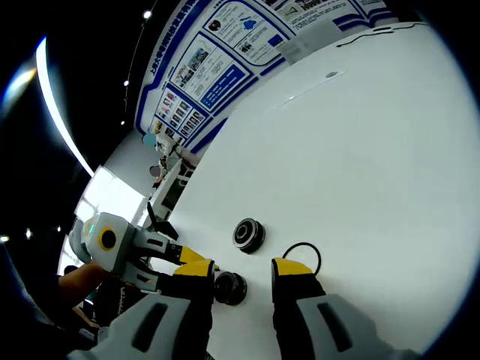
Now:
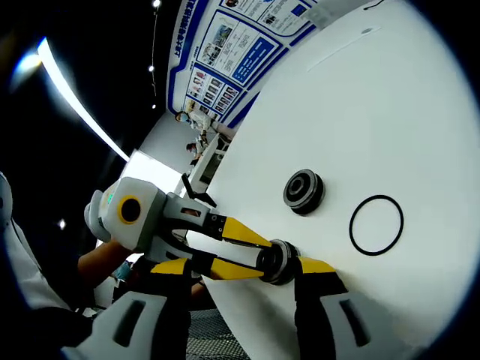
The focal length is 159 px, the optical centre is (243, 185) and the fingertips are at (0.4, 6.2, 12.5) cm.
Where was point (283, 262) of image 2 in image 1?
[232, 288]
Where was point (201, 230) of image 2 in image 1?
[163, 257]
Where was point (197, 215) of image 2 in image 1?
[160, 245]
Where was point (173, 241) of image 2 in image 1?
[142, 265]
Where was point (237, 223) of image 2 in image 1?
[191, 251]
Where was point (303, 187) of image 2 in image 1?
[246, 233]
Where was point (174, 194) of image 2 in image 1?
[141, 227]
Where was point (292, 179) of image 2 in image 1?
[239, 226]
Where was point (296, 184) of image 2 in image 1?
[242, 231]
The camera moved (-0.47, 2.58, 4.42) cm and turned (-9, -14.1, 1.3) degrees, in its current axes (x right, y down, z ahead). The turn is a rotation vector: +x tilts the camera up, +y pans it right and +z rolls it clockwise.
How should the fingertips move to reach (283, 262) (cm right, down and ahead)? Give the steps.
Same point in image 1: (232, 288)
Lens distortion: too large to triangulate
Depth by eye ≈ 11.5 cm
Right of the camera ≈ 3.3 cm
Down from the camera ≈ 6.3 cm
From the fingertips = (right, down, depth) - fingertips = (3.3, 6.3, 11.5) - (0.4, 6.2, 12.5) = (2.9, 0.1, -1.0) cm
Between the fingers? maybe
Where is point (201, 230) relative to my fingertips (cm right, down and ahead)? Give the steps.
Same point in image 1: (163, 257)
Lens distortion: too large to triangulate
Depth by eye ≈ 15.2 cm
Right of the camera ≈ -4.2 cm
Down from the camera ≈ 4.6 cm
From the fingertips = (right, down, depth) - fingertips = (-4.2, 4.6, 15.2) - (0.4, 6.2, 12.5) = (-4.6, -1.6, 2.7) cm
Between the fingers? no
